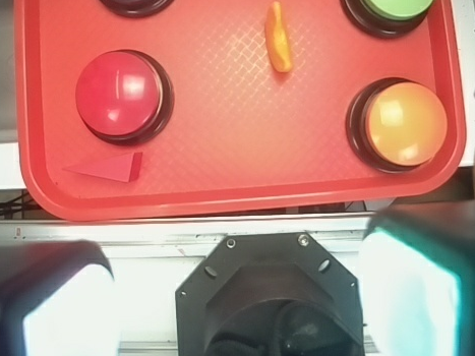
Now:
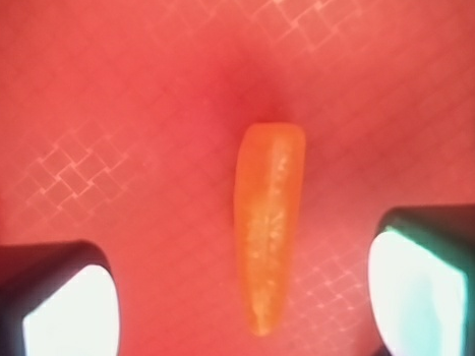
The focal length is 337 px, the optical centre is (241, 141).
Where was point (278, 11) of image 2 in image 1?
out of view
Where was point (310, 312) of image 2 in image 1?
[313, 94]
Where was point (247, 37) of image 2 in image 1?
[263, 3]
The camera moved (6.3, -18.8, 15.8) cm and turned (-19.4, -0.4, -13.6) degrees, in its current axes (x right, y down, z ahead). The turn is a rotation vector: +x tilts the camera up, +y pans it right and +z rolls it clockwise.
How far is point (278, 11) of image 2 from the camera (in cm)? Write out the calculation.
Same point in image 1: out of view, so can't triangulate
Depth ≈ 9.5 cm
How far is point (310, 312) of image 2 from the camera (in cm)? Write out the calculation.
Same point in image 1: (313, 94)
Lens distortion: small
Corrected for the turn = (313, 94) rotated by (19.4, 0.4, 13.6) degrees = (348, -10)
Disparity in y = -10 − 312 = -322 px
Pixels from centre = -10 − 141 = -151 px
Depth = (focal length × move down − pixels from centre × move ahead) / disparity = (337 × (-18.8) − (-151) × 15.8) / (-322) = (-6335.6 − (-2385.8)) / (-322) = -3949.8 / (-322) = 12.3 cm
